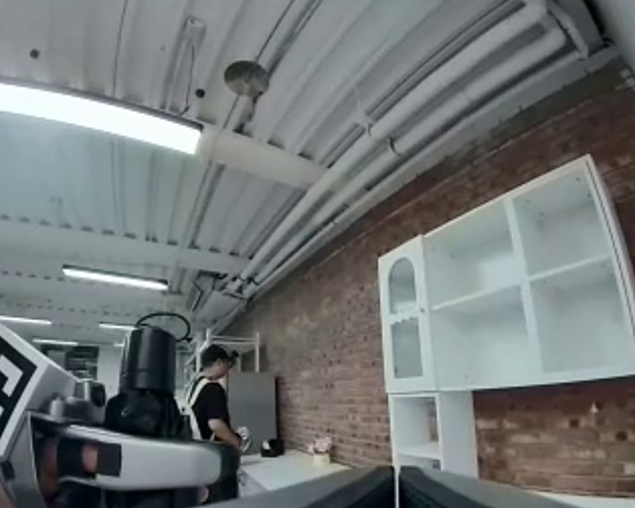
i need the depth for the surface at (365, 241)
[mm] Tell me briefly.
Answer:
The depth of the surface at (365, 241) is 2225 mm.
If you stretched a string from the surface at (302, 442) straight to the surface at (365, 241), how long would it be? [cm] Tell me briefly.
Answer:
distance from the surface at (302, 442) to the surface at (365, 241) is roughly 185.9 cm
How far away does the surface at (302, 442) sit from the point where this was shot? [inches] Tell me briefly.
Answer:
From the viewpoint of this photo, the surface at (302, 442) is 96.8 in away.
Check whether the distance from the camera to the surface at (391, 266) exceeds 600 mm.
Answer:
Yes
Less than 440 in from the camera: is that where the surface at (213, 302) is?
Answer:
Yes
